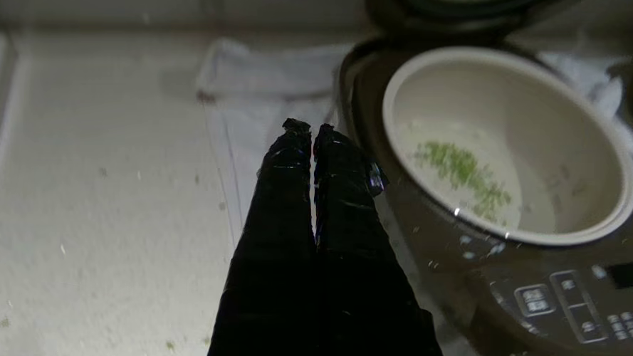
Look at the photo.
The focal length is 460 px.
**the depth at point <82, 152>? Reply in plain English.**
21.4in, roughly.

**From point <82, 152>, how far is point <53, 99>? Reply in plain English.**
Roughly 4.1in in a straight line.

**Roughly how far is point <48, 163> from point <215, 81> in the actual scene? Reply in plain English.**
Best guess: 9.3in.

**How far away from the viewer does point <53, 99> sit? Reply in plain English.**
22.9in.

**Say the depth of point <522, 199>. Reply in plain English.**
It's roughly 21.8in from the lens.

